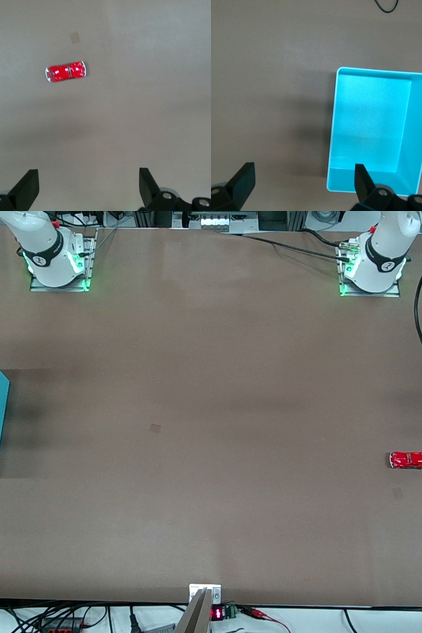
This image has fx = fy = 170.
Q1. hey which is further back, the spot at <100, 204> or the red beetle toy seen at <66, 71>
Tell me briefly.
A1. The spot at <100, 204> is farther.

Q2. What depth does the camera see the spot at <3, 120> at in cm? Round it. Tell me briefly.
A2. Estimated at 54 centimetres.

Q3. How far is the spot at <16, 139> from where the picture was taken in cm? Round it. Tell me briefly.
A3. 55 centimetres or so.

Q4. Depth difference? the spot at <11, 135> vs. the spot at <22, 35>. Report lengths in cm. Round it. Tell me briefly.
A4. It's 7 centimetres farther away.

